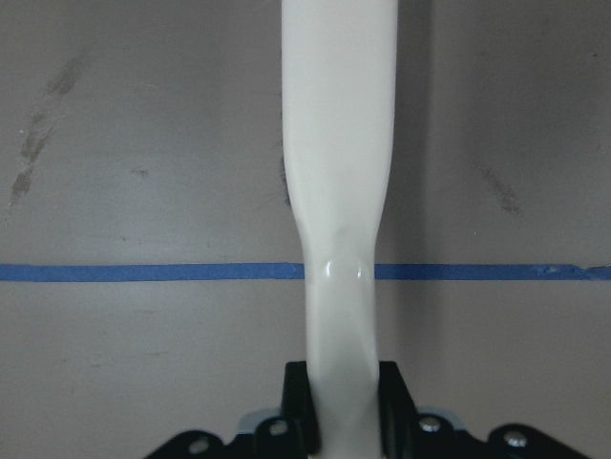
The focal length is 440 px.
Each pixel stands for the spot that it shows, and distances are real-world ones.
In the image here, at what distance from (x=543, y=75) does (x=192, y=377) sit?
0.277 metres

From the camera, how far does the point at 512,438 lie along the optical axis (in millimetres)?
104

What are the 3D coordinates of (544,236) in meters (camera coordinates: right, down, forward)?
(0.146, 0.004, 0.272)

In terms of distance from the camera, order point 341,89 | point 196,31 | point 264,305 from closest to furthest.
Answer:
point 341,89, point 196,31, point 264,305

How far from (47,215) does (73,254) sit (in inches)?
1.06

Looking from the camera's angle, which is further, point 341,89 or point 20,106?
point 20,106

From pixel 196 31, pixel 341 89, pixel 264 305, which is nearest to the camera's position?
pixel 341 89

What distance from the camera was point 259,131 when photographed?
0.255m

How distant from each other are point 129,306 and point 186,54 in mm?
150

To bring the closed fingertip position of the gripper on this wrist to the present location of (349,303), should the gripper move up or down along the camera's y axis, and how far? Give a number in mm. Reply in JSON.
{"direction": "up", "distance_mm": 33}

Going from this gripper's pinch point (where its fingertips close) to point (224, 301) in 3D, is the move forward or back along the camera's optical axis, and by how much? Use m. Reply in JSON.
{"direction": "forward", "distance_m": 0.109}

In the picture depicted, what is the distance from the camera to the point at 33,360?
10.60 inches

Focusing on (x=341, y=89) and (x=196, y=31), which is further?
(x=196, y=31)

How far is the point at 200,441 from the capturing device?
106 millimetres

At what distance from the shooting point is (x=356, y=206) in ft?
0.486

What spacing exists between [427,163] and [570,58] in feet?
0.334

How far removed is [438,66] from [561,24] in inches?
2.96

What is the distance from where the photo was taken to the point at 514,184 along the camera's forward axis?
266mm

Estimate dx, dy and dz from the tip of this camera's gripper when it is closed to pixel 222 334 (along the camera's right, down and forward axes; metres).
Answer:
(-0.064, 0.006, 0.112)

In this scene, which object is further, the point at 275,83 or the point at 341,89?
the point at 275,83

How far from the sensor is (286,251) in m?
0.266

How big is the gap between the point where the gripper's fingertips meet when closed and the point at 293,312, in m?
0.114

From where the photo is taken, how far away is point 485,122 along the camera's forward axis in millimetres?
260

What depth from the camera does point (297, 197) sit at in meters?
0.151

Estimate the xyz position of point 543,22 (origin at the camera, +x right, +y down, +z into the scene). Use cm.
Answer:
(13.5, -11.8, 25.3)

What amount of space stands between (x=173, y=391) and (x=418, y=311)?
0.160 meters

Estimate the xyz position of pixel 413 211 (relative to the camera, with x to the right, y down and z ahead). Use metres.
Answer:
(0.064, -0.011, 0.266)
